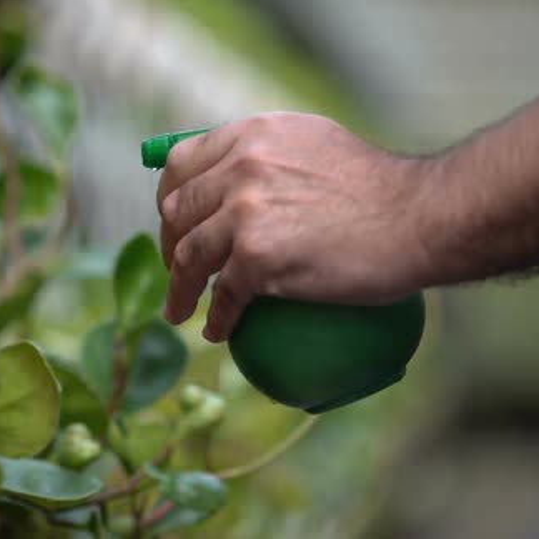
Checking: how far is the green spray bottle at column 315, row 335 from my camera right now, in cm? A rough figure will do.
Close to 82 centimeters.
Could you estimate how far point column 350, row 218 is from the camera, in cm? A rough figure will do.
Roughly 80 centimeters from the viewpoint.
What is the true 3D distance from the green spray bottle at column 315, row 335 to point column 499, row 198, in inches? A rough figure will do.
Just about 4 inches.
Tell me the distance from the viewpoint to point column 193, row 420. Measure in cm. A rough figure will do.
Approximately 104 centimeters.
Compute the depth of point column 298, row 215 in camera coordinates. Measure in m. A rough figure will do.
Estimated at 0.81 meters.
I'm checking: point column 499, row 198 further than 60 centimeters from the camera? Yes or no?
yes
